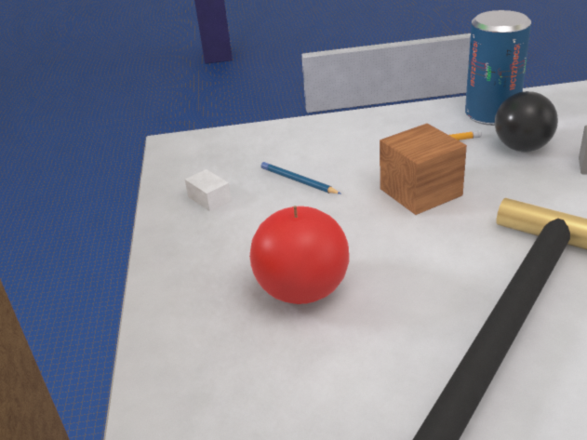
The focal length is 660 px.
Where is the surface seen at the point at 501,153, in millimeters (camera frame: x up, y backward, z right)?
(75, -739, 235)

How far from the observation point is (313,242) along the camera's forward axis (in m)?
0.515

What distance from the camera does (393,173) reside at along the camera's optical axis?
663 mm

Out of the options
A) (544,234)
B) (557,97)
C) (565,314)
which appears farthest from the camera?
(557,97)

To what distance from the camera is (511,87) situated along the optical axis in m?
0.765

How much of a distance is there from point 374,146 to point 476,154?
0.118m

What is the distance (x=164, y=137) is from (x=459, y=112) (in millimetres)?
378

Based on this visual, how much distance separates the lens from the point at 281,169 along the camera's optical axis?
28.87 inches

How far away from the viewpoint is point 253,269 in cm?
54.0

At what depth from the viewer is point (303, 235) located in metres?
0.516

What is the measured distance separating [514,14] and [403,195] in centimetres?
27.7

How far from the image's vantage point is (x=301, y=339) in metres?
0.525

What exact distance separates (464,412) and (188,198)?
1.292 ft

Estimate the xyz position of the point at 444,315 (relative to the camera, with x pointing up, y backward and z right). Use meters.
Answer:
(-0.078, -0.534, 0.123)

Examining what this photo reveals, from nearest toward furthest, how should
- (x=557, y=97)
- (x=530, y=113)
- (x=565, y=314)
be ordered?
(x=565, y=314) < (x=530, y=113) < (x=557, y=97)

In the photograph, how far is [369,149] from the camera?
77.2 centimetres

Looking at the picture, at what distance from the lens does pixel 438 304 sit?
54.5 centimetres

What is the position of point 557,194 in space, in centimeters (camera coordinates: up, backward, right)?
(2.5, -66.3, 26.8)

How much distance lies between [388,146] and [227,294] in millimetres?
220

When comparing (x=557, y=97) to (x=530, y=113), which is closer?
(x=530, y=113)

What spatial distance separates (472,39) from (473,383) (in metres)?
0.459
